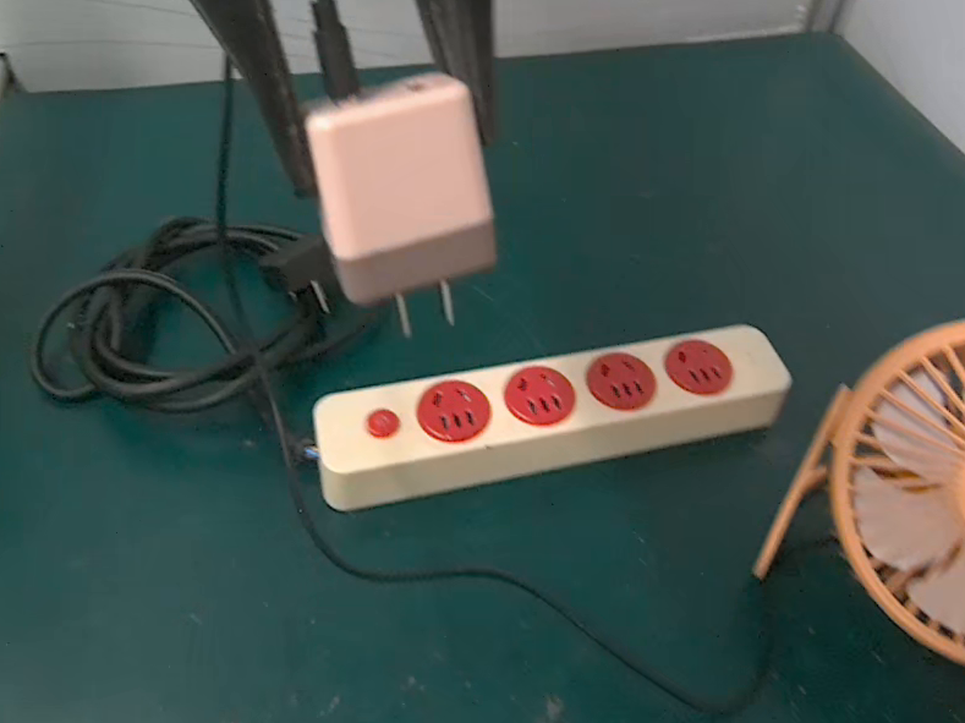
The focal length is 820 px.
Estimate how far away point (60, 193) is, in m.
0.55
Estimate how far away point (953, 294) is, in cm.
58.4
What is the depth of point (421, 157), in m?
0.19
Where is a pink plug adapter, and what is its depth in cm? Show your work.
Position in the image: (393, 144)
Endpoints: (320, 202), (484, 173)
Size in the image = sqrt((484 - 320)**2 + (202 - 173)**2) = 167 px
True size ~ 3.9 cm
Distance from the camera = focal length * true size / size in the image = 820 * 3.9 / 167 = 19.1 cm
